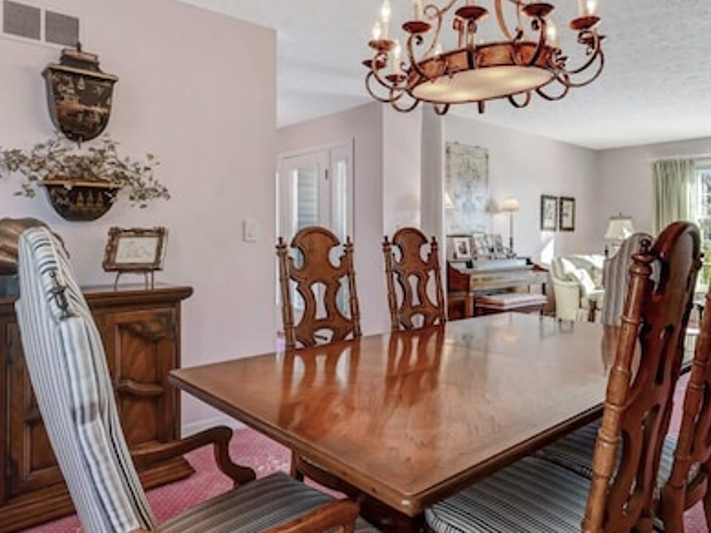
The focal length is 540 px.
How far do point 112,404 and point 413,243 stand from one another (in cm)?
177

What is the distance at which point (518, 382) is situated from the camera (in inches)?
61.3

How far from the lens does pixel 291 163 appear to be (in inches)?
237

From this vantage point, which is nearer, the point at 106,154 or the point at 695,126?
the point at 106,154

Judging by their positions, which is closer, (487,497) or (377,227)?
(487,497)

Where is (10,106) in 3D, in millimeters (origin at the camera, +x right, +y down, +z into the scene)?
(-1508, -722, 2600)

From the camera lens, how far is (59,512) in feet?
7.90

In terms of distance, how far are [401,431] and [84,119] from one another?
2215mm

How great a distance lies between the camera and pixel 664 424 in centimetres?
119

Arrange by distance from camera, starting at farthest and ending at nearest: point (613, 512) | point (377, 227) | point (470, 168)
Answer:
point (470, 168) → point (377, 227) → point (613, 512)

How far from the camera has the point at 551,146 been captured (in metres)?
6.69

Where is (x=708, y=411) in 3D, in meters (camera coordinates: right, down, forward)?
(0.95, 0.39, 1.36)

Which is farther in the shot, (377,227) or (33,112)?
(377,227)

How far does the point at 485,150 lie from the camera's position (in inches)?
232

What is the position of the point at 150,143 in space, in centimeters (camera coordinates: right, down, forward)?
(-104, -65, 295)

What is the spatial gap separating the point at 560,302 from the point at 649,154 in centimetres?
262

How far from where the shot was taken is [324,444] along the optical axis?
1181mm

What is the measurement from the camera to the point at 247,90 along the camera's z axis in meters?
3.25

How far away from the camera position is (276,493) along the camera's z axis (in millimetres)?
1497

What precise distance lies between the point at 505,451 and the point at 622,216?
22.9 ft

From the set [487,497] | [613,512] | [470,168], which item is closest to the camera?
[613,512]

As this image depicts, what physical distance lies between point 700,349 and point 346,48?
9.87 feet

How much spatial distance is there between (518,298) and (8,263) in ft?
14.1
